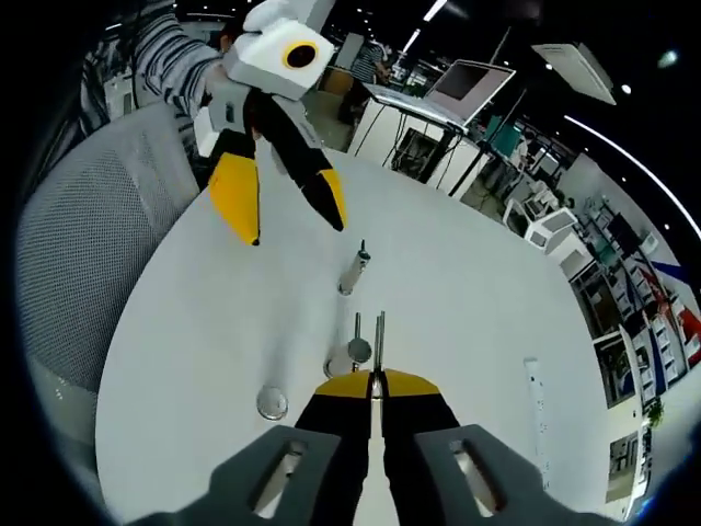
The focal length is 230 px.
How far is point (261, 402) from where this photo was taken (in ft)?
0.521

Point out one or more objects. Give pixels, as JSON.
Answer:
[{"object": "cotter pin", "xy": [379, 335]}]

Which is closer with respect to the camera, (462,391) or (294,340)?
(294,340)

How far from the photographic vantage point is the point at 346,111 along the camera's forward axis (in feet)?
10.102

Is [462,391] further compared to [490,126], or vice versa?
[490,126]

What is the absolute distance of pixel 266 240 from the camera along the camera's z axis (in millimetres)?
266

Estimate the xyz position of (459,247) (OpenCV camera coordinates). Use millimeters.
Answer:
(189, -43, 434)

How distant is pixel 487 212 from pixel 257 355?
3.198m

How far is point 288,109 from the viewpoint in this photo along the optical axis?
0.151 meters

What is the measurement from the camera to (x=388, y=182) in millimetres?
482

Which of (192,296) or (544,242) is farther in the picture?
(544,242)

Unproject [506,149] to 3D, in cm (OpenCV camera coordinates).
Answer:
(105.8, -88.7, 132.5)

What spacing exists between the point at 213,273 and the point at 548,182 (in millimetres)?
6309

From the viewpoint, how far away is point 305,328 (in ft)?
0.720

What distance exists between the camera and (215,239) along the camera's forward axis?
23.5 cm

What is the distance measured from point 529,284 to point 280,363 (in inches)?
23.04

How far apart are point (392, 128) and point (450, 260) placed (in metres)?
1.784

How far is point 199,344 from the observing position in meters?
0.164
